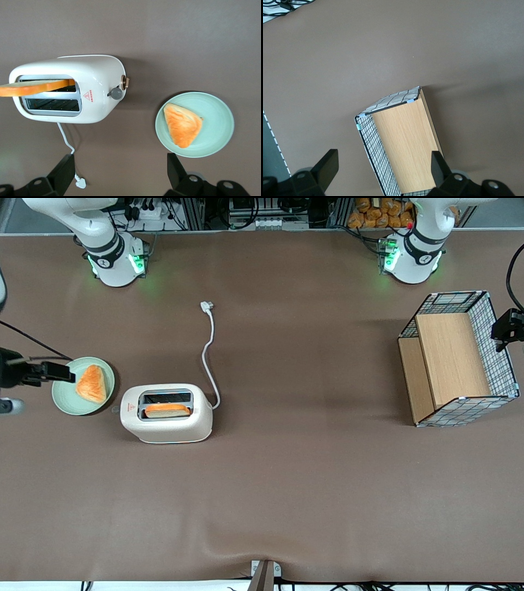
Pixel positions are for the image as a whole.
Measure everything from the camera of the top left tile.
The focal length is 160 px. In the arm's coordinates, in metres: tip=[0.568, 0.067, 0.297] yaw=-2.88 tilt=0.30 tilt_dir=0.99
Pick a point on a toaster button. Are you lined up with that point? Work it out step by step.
Toaster button: at (117, 93)
Going straight down, the gripper lands at: (153, 83)
Error right in the image ≈ -0.055 m
Error up in the image ≈ 0.013 m, ignoring height (the point only appears below the landing spot because of the viewpoint)
Image right, in the arm's axes = (cos(yaw), sin(yaw)) = (cos(-2.88), sin(-2.88)) = (-0.966, -0.259)
Image up, in the arm's axes = (-sin(yaw), cos(yaw)) = (0.259, -0.966)
Move = error right * image right + error up * image up = -0.055 * (-0.966, -0.259) + 0.013 * (0.259, -0.966) = (0.056, 0.002) m
Target = tip + move = (0.568, 0.067) + (0.056, 0.002) = (0.624, 0.069) m
Distance to move = sqrt(0.056^2 + 0.002^2) = 0.056 m
Lined up (within 0.02 m)? 0.056 >= 0.02, so no
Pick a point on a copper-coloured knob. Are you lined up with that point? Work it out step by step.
Copper-coloured knob: at (125, 81)
Going straight down, the gripper lands at: (153, 83)
Error right in the image ≈ -0.066 m
Error up in the image ≈ 0.012 m
Image right, in the arm's axes = (cos(yaw), sin(yaw)) = (cos(-2.88), sin(-2.88)) = (-0.966, -0.259)
Image up, in the arm's axes = (-sin(yaw), cos(yaw)) = (0.259, -0.966)
Move = error right * image right + error up * image up = -0.066 * (-0.966, -0.259) + 0.012 * (0.259, -0.966) = (0.067, 0.006) m
Target = tip + move = (0.568, 0.067) + (0.067, 0.006) = (0.635, 0.073) m
Distance to move = sqrt(0.067^2 + 0.006^2) = 0.067 m
Lined up (within 0.02 m)? 0.067 >= 0.02, so no
